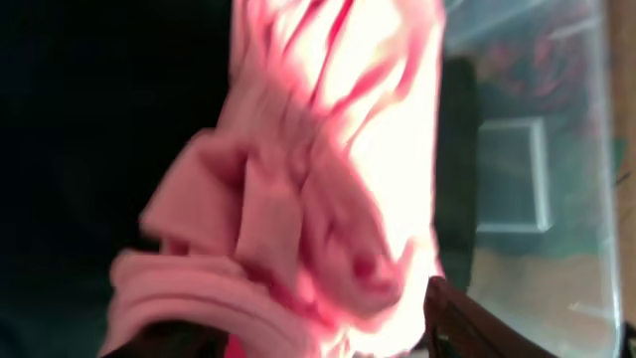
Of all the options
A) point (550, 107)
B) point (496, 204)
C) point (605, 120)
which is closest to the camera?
point (605, 120)

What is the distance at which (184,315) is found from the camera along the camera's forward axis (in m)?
0.072

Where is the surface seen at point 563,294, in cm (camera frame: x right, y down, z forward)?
(19.3, 9.1, 25.2)

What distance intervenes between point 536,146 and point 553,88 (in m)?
0.046

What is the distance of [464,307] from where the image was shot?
0.067 metres

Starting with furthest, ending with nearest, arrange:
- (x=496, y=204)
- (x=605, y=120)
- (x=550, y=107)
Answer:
(x=496, y=204) > (x=550, y=107) > (x=605, y=120)

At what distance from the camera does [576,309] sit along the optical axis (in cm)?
24.6

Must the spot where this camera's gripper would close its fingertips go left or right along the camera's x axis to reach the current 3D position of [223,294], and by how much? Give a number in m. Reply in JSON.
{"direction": "left", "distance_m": 0.022}

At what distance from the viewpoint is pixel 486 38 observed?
27.1 cm

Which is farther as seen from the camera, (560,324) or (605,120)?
(560,324)

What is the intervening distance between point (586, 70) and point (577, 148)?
57mm

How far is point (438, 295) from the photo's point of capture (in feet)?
0.247

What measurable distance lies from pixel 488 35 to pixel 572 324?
0.241 meters

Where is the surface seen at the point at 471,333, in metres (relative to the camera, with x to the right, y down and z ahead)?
(0.028, 0.029, 0.060)

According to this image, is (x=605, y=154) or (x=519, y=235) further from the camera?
(x=519, y=235)

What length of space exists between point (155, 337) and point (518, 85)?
11.90 inches

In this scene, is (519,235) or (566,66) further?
(519,235)

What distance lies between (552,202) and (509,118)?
0.248ft

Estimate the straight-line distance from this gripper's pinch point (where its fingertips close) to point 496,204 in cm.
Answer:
23.9

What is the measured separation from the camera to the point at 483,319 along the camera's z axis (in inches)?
2.51

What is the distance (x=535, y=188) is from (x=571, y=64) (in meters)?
0.097

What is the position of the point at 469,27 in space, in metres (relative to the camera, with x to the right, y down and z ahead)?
(0.127, -0.129, 0.270)

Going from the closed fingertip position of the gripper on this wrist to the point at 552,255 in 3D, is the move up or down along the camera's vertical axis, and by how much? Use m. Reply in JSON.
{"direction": "down", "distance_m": 0.027}

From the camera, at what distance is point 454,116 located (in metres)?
0.224

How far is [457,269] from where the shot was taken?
0.233 meters

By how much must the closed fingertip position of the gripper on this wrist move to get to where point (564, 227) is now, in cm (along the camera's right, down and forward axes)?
(19.2, 0.3, 15.3)

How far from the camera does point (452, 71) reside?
0.225 meters
